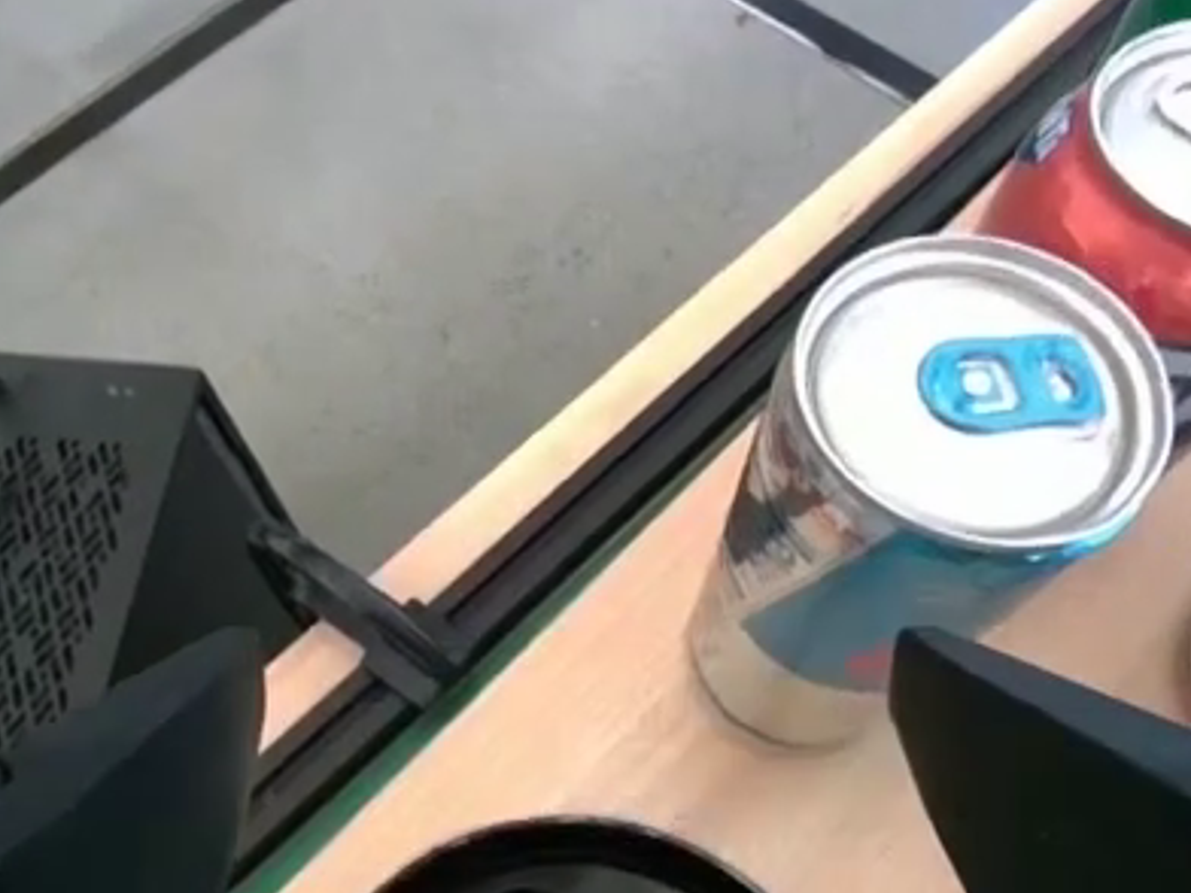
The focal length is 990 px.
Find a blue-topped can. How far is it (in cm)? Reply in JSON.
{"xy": [970, 417], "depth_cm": 14.3}
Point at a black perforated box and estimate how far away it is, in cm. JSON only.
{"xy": [25, 557], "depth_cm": 62.4}
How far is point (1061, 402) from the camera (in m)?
0.144
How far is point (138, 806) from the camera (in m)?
0.077
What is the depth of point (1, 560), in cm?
62.4
